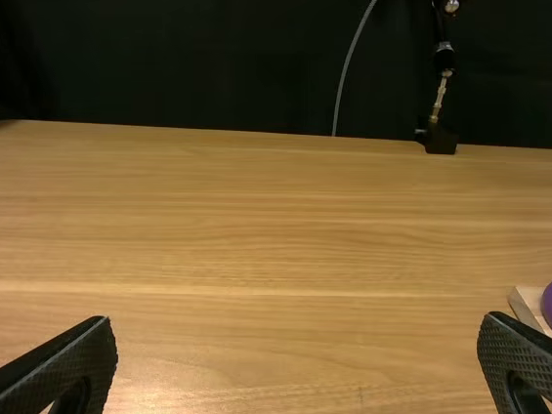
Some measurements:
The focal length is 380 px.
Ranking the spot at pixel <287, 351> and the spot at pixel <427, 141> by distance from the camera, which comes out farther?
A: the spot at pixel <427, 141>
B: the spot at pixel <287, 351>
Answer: A
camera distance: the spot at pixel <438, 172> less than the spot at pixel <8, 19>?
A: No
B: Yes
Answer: B
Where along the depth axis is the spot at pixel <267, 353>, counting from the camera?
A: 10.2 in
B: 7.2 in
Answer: A
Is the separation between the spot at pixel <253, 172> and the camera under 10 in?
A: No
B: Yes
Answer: A
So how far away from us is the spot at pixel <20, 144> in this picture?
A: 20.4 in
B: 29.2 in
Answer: A
